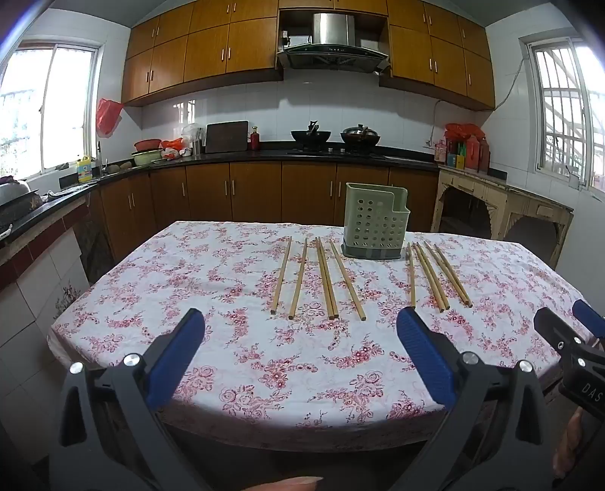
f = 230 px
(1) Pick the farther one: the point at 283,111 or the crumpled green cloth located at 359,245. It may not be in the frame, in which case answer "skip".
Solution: skip
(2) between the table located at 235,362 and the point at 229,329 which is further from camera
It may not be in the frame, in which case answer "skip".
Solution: The point at 229,329
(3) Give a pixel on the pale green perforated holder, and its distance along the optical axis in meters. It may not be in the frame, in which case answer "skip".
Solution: 374,223, 0.44 metres
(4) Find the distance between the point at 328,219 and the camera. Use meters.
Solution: 1.71 metres
